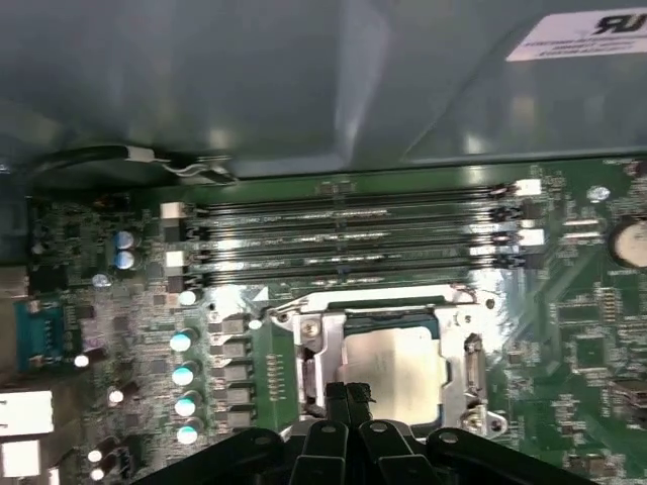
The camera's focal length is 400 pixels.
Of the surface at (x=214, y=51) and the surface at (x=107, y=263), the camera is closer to the surface at (x=214, y=51).
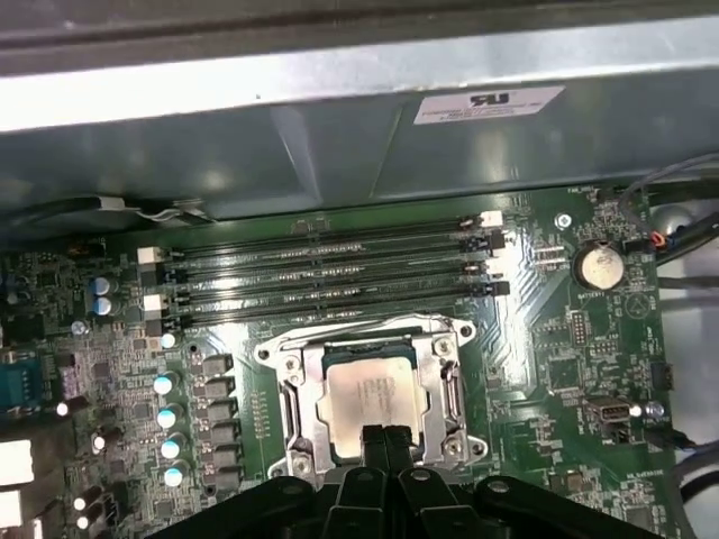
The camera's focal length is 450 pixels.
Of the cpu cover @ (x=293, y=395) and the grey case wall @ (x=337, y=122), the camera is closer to the grey case wall.
